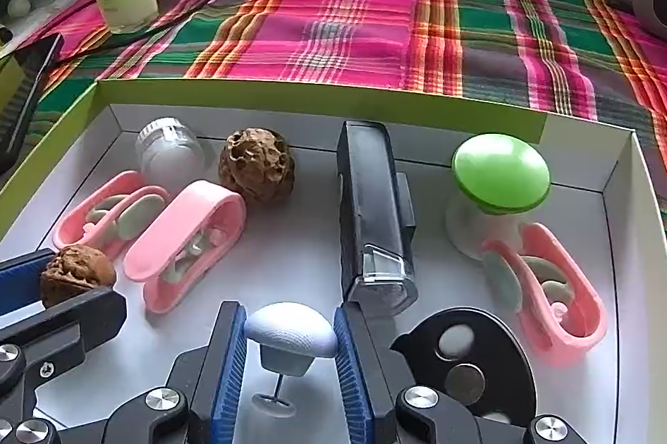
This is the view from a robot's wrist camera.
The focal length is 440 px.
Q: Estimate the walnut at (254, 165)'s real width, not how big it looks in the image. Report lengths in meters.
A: Somewhere near 0.029 meters.
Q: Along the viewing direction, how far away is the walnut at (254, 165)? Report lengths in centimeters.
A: Maybe 15.3 centimeters.
